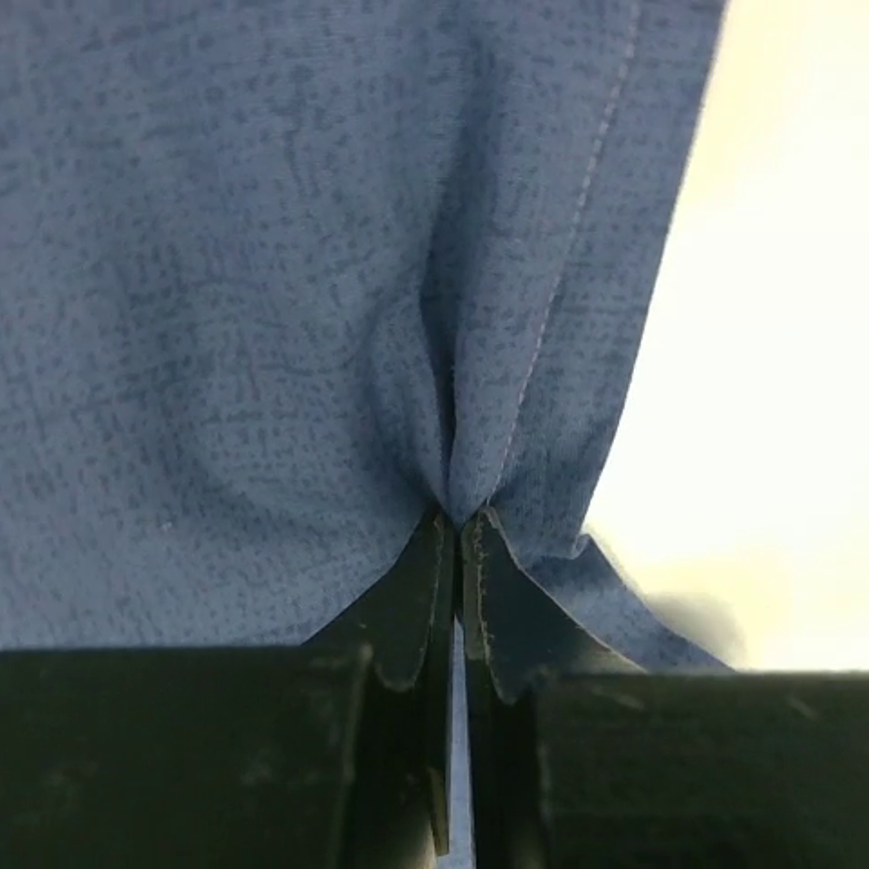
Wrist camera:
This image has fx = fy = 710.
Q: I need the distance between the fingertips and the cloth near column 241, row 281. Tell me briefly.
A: Straight-line range from the fingertips to the cloth: 65 mm.
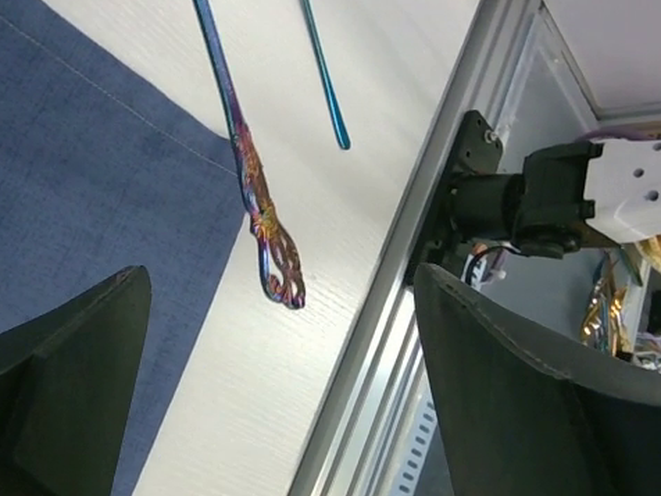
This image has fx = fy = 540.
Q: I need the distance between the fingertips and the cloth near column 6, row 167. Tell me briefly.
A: Straight-line range from the fingertips to the cloth: 189 mm.
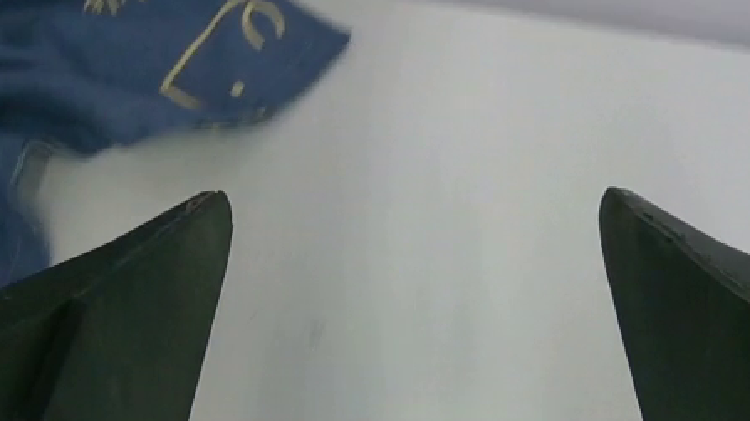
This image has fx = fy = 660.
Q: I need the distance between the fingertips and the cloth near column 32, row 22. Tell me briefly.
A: Straight-line range from the fingertips to the cloth: 378 mm.
